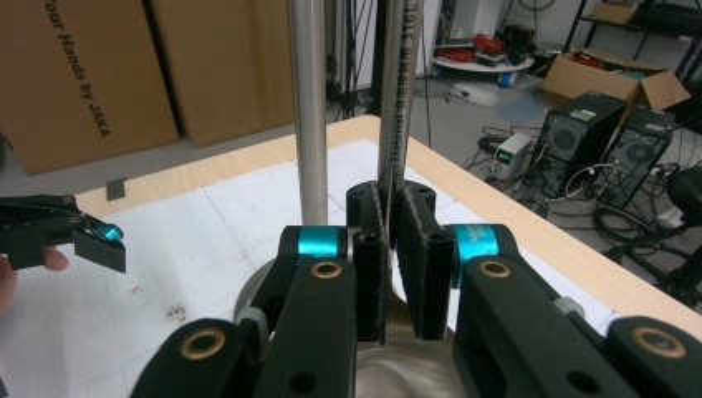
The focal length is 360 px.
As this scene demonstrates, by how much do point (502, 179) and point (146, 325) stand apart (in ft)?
5.295

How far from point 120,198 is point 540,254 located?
1.709 ft

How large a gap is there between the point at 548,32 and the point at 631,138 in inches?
75.93

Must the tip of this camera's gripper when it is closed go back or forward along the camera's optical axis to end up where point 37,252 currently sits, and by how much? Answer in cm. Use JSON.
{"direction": "forward", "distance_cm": 13.5}

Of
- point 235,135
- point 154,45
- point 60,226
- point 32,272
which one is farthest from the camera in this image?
point 235,135

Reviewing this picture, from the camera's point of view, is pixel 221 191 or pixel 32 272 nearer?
pixel 32 272

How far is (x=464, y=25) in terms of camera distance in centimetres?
276.0

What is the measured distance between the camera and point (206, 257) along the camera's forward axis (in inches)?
14.46

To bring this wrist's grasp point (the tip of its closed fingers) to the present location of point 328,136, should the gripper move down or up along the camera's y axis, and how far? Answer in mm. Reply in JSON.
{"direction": "up", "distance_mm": 110}

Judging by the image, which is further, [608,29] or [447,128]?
[608,29]

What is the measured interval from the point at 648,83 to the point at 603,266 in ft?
7.166

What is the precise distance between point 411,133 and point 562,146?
79.9 cm

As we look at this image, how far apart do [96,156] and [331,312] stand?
2.010 m

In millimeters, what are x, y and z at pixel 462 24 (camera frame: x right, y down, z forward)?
(864, -1343, 2760)

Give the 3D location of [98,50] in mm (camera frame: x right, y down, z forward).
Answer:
(-1026, -602, 1453)

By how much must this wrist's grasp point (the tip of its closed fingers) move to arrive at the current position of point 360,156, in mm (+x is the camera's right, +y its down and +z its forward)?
(5, -69, 427)

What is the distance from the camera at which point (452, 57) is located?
270.1cm

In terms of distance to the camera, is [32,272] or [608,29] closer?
[32,272]

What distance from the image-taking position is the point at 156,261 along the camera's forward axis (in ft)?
1.189

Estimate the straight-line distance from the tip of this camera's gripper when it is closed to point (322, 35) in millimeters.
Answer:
126

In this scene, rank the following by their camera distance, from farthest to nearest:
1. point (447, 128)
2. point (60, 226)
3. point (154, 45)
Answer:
1. point (447, 128)
2. point (154, 45)
3. point (60, 226)

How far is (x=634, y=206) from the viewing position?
1.550 metres

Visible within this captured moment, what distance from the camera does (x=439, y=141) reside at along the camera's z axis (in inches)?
77.86

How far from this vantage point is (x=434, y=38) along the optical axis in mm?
2349

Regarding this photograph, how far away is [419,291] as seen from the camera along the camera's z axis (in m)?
0.083

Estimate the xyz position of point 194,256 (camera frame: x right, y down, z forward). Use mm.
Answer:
(-161, 59, 369)

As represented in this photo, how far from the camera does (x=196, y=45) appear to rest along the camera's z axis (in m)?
1.560
